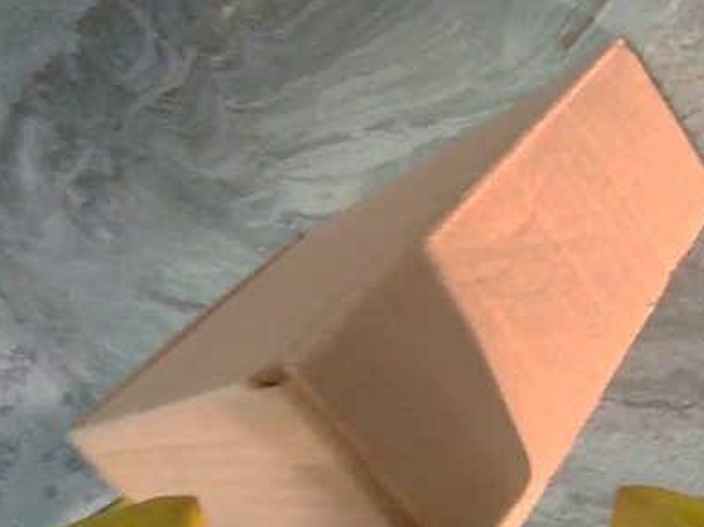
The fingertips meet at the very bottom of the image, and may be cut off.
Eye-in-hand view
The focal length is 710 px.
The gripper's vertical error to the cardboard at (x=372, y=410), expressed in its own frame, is 17 mm up.
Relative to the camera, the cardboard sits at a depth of 88 mm.
